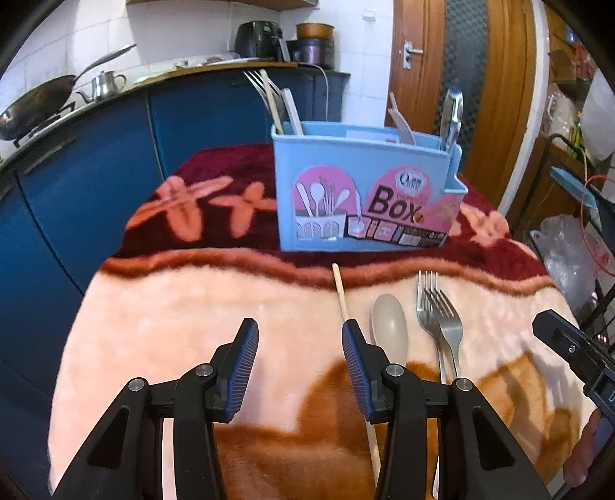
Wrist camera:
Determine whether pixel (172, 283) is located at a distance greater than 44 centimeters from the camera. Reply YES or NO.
NO
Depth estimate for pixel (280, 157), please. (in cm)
16.5 centimeters
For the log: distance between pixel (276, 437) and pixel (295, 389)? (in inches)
1.3 inches
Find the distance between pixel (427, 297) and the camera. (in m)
0.177 meters
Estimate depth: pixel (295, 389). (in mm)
133 millimeters
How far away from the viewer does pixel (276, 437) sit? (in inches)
4.4 inches
